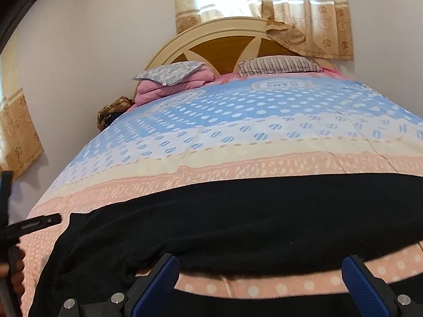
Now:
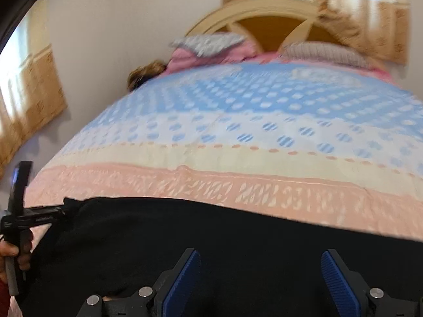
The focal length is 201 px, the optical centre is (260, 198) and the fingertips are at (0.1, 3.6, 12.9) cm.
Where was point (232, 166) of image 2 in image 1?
[224, 159]
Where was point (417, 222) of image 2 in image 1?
[378, 165]
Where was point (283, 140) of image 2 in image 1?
[259, 136]
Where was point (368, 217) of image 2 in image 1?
[337, 168]
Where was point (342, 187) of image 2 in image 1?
[312, 154]
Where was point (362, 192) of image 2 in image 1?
[329, 155]
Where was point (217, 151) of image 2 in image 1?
[208, 152]
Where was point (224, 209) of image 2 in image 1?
[230, 181]
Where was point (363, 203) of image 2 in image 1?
[331, 161]
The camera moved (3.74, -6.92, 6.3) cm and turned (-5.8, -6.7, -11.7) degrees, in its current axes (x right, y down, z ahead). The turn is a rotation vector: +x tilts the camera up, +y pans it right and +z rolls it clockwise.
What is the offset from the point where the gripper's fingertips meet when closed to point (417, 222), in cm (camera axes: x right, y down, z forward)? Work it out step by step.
Same point in image 1: (378, 165)
Lens distortion: too large to triangulate
Depth ~ 19.7 cm
Right of the camera ~ 20.3 cm
Down from the camera ~ 3.0 cm
From the fingertips = (right, down, depth) - fingertips = (20.3, 3.0, 19.7) - (0.1, 3.6, 12.9) = (20.2, -0.6, 6.8) cm
If I closed now, would that point be between the fingertips? no
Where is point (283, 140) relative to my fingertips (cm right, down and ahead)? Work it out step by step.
Same point in image 1: (259, 136)
Lens distortion: too large to triangulate
Depth ~ 33.7 cm
Right of the camera ~ 4.1 cm
Down from the camera ~ -10.0 cm
From the fingertips = (right, down, depth) - fingertips = (4.1, -10.0, 33.7) - (0.1, 3.6, 12.9) = (4.0, -13.6, 20.8) cm
If I closed now, would that point be between the fingertips? no
